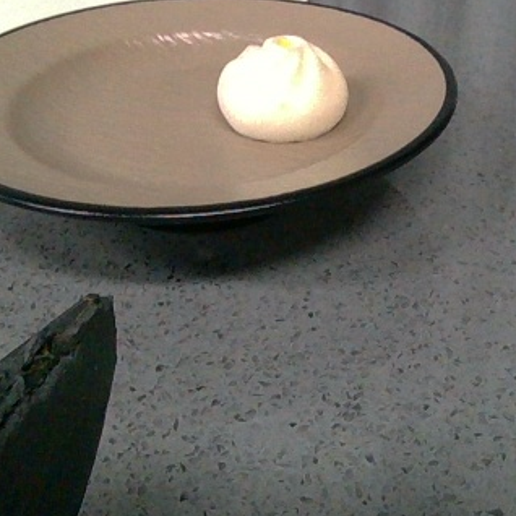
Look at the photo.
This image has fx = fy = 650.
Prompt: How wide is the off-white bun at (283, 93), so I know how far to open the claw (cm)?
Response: Approximately 6 cm.

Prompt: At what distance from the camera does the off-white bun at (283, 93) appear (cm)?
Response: Approximately 27 cm.

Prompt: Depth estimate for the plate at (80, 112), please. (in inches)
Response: Approximately 12 in.

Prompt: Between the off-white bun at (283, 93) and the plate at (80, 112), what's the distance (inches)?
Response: Approximately 4 in.

